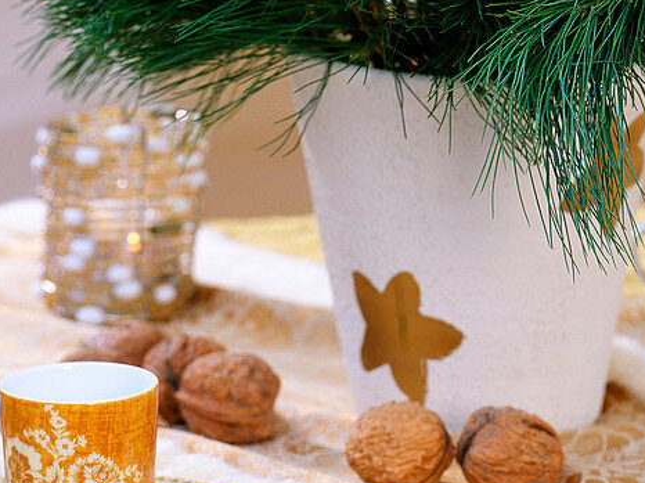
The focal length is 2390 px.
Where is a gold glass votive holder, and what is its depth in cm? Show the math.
Position in the image: (119, 211)
Edge pixels: (107, 320), (132, 110)
Size in the image = √((132 − 107)² + (320 − 110)²) = 211 px
Real size ≈ 9.1 cm
Distance from the camera = focal length × real size ÷ size in the image = 2390 × 9.1 ÷ 211 = 103.1 cm
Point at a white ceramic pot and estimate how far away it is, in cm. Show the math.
Position in the image: (449, 260)
Edge pixels: (312, 75), (570, 425)
Size in the image = √((570 − 312)² + (425 − 75)²) = 435 px
Real size ≈ 15.3 cm
Distance from the camera = focal length × real size ÷ size in the image = 2390 × 15.3 ÷ 435 = 84.1 cm
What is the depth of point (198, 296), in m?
1.06
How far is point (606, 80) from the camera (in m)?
0.75
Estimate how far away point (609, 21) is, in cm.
75.6
